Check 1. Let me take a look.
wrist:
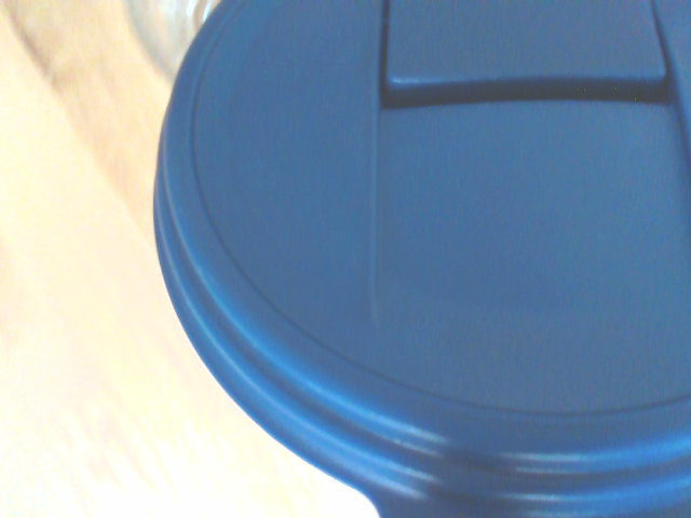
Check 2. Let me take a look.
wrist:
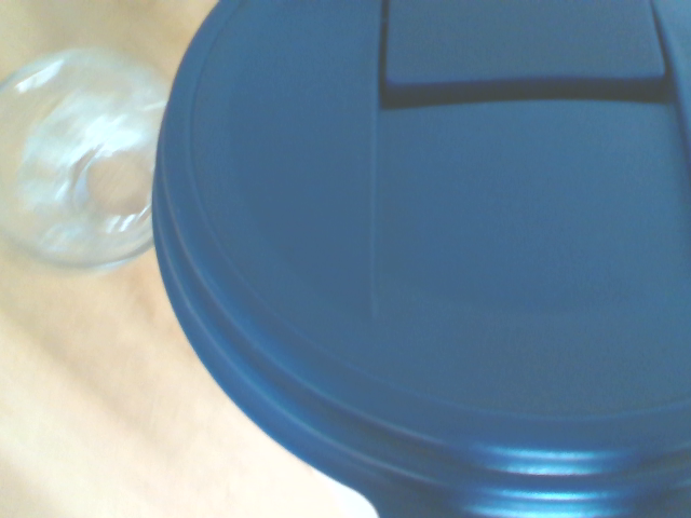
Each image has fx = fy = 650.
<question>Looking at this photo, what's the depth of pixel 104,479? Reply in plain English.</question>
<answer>The distance between the lens and pixel 104,479 is 40.8 cm.</answer>
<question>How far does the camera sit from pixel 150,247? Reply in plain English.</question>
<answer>The distance between the lens and pixel 150,247 is 40.4 cm.</answer>
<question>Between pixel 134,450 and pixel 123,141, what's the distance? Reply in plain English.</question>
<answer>A straight line from pixel 134,450 to pixel 123,141 would be 19.1 cm long.</answer>
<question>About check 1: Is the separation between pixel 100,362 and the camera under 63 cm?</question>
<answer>yes</answer>
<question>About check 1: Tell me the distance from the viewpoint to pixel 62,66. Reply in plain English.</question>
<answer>The picture puts pixel 62,66 at a depth of 31.3 cm.</answer>
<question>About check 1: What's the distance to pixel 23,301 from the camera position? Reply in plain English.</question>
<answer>Seen from the camera, pixel 23,301 lies at a depth of 34.2 cm.</answer>
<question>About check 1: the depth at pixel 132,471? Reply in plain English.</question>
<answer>From where the picture was taken, pixel 132,471 is about 38.4 cm away.</answer>
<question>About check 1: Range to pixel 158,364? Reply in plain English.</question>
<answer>The camera is separated from pixel 158,364 by 36.7 cm.</answer>
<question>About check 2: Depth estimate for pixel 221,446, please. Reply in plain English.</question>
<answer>The distance from the camera to pixel 221,446 is 42.3 cm.</answer>
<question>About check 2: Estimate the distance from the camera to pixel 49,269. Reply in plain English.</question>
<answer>Measured from the camera, pixel 49,269 is 39.2 cm away.</answer>
